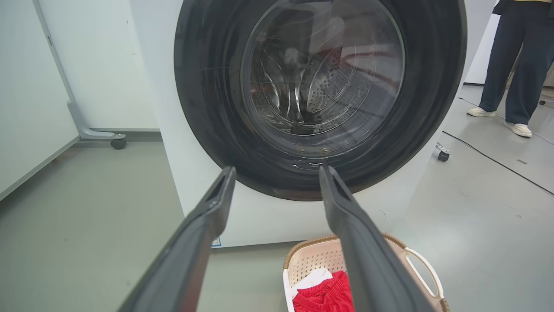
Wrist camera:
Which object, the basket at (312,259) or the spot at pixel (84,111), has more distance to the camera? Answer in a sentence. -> From the camera's viewpoint, the farther of the basket at (312,259) and the spot at pixel (84,111) is the spot at pixel (84,111).
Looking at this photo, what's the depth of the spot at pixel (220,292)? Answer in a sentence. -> The spot at pixel (220,292) is at a depth of 51.2 cm.
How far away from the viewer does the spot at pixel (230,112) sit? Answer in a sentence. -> The spot at pixel (230,112) lies at roughly 36.6 cm from the camera.
